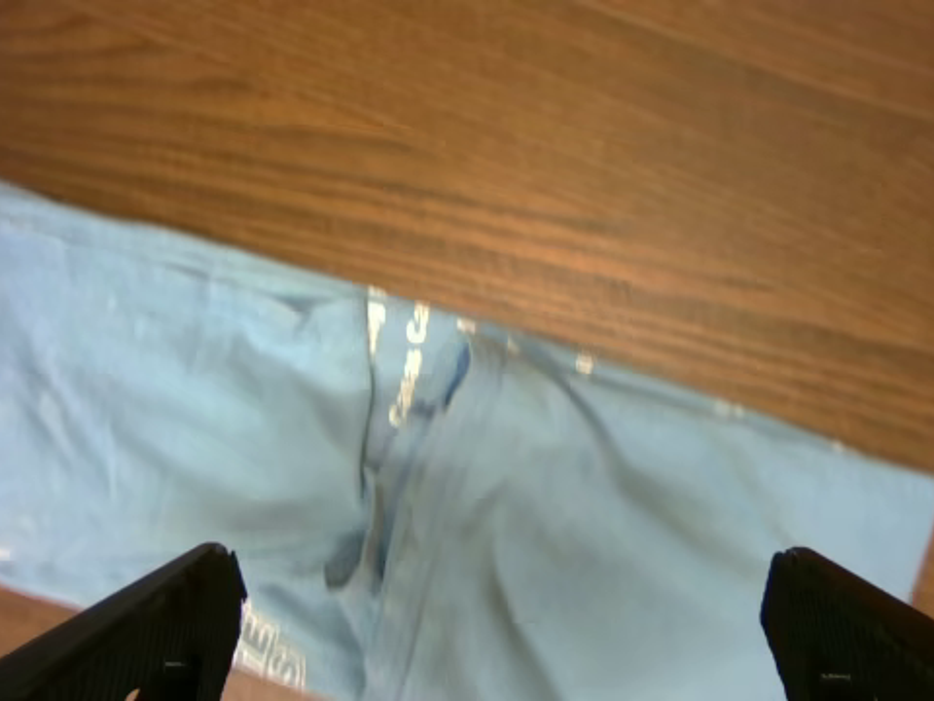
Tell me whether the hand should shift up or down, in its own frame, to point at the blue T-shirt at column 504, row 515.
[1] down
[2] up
[1]
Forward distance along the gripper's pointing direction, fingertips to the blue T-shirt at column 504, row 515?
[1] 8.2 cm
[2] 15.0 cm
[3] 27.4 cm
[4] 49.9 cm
[2]
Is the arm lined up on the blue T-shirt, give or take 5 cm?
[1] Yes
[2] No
[2]
